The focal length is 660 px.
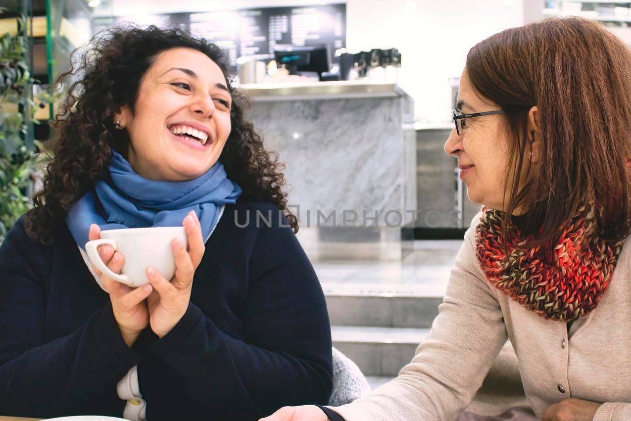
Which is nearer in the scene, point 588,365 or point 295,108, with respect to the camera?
point 588,365

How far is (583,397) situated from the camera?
1001 mm

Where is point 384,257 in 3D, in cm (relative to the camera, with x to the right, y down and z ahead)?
(58, 39, 557)

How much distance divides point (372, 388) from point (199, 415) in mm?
1972

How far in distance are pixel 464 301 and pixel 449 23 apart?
896 centimetres

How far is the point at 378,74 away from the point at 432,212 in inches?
99.6

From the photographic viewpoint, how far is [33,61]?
3.42 m

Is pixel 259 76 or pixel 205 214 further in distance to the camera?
pixel 259 76

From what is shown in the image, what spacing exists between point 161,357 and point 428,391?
45 cm

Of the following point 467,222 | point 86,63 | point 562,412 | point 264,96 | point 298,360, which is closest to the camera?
point 562,412

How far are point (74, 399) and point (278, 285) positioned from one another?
420 millimetres

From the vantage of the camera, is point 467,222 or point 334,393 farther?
point 467,222

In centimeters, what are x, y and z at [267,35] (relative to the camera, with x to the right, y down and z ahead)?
(-72, -263, 999)

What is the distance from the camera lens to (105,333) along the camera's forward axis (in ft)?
3.62

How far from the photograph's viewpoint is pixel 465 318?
44.0 inches

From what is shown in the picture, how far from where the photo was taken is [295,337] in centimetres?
127

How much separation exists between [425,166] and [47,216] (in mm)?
6158

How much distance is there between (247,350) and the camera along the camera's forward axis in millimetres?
1199

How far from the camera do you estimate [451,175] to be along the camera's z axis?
7.12 m

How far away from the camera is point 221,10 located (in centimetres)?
1014

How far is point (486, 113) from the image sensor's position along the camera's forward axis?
3.39 ft

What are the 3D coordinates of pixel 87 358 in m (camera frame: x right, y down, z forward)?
(-0.38, 0.25, 1.13)

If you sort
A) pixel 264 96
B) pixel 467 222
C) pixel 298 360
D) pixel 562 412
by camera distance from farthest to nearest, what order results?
1. pixel 467 222
2. pixel 264 96
3. pixel 298 360
4. pixel 562 412
